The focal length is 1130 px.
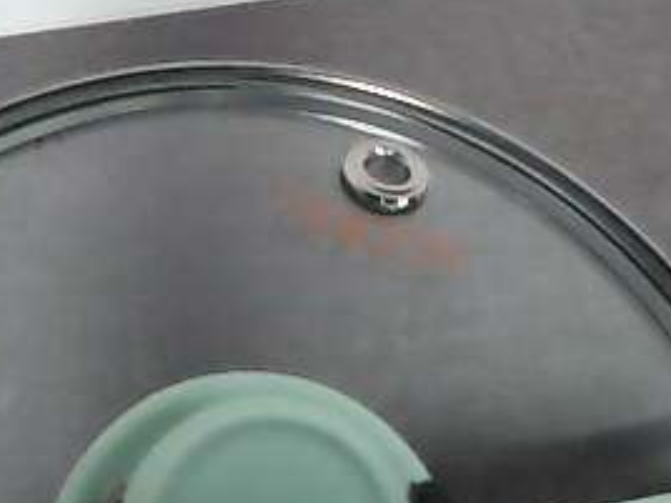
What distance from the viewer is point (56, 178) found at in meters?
0.172

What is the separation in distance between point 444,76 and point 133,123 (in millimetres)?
439

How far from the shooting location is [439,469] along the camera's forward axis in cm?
36.5

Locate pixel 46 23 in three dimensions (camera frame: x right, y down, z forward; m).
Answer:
(-0.153, -0.121, 0.595)

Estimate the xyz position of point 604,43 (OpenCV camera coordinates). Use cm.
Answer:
(14.1, -11.0, 61.1)

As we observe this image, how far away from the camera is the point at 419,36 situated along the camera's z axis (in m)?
0.611

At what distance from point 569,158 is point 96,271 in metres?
0.434

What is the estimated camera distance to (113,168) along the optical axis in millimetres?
173

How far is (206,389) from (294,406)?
0.012m

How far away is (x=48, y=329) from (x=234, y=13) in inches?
18.08

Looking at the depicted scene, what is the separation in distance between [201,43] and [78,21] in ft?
0.219

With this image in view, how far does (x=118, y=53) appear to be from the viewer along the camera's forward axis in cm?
59.2

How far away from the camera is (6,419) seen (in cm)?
17.3

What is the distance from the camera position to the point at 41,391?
174 mm

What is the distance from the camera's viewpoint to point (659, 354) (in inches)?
6.77

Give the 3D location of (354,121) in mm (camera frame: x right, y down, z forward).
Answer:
(3, -20, 178)

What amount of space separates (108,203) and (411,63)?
445 millimetres

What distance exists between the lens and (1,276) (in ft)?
0.562
